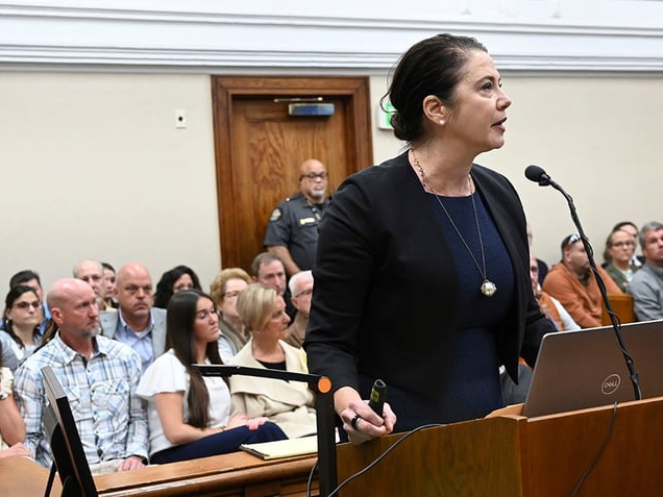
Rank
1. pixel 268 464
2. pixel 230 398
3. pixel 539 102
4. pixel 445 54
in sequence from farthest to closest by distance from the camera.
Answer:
pixel 539 102
pixel 230 398
pixel 268 464
pixel 445 54

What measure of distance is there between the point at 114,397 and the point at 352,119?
3.89 meters

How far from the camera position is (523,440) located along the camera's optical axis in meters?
1.46

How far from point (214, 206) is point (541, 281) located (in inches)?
90.4

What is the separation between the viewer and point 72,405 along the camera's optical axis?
12.4 feet

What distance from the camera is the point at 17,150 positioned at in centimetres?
623

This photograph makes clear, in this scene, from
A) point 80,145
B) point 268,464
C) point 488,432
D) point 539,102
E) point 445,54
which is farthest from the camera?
point 539,102

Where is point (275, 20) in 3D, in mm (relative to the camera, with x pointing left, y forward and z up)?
(370, 6893, 1514)

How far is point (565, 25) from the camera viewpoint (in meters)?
7.86

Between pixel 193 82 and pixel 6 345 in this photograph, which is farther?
pixel 193 82

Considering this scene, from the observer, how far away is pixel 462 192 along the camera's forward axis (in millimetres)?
2035

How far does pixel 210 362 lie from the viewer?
4.11 metres

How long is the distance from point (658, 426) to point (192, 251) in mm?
5328

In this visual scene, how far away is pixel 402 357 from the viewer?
191cm

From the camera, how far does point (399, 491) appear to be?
1.71 m

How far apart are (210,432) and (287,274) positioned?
298cm

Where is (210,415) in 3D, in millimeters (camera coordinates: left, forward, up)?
(451, 3867, -620)

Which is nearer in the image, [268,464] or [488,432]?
[488,432]

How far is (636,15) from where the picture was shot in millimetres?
8152

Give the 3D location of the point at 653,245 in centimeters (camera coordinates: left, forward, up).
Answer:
(-214, 689, 2)

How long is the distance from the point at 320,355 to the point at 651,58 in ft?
23.2

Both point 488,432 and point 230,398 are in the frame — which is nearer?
point 488,432

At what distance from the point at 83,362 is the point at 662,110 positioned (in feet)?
19.6
